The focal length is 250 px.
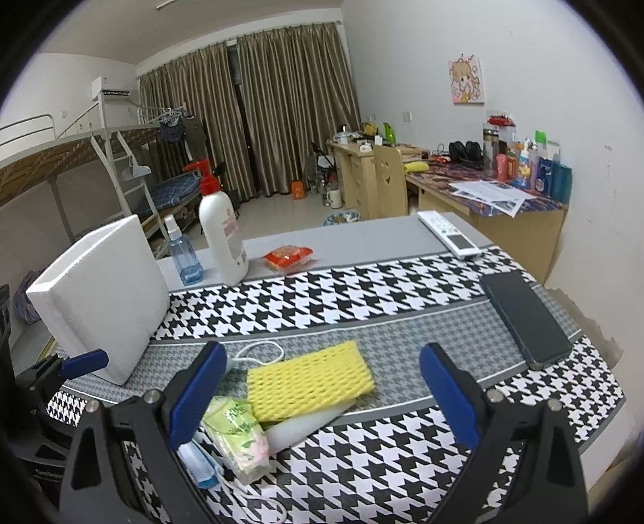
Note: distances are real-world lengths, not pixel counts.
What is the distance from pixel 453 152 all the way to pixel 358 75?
2.616m

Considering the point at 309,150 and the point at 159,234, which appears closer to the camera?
the point at 159,234

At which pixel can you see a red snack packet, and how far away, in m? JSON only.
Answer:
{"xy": [287, 258], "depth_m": 0.377}

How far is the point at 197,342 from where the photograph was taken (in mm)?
281

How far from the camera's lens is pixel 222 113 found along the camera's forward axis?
287.9 centimetres

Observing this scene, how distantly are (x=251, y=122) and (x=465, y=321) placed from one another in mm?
3778

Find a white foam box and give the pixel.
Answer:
[104,298]

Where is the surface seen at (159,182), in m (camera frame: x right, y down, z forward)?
(-2.644, -1.490, 3.176)

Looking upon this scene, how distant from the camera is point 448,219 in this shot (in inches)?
19.10

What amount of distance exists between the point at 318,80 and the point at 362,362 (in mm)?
3887

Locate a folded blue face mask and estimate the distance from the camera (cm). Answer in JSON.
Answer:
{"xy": [199, 460], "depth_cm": 13.5}

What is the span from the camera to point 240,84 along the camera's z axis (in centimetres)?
275.0

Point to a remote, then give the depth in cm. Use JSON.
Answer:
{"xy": [448, 238], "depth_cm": 38.1}

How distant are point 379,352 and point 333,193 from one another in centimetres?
265.8

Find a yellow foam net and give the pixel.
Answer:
(308, 381)

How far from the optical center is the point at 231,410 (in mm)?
165

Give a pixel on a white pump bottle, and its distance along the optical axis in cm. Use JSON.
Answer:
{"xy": [221, 238], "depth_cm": 33.3}

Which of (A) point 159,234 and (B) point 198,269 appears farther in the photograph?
(A) point 159,234

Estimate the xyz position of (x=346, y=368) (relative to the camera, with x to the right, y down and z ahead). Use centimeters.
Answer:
(2.1, 7.9, 19.8)

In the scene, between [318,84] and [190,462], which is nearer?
[190,462]

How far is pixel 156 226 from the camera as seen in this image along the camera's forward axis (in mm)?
1871

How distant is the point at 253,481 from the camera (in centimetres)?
14.0

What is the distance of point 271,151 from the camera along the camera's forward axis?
329.3cm
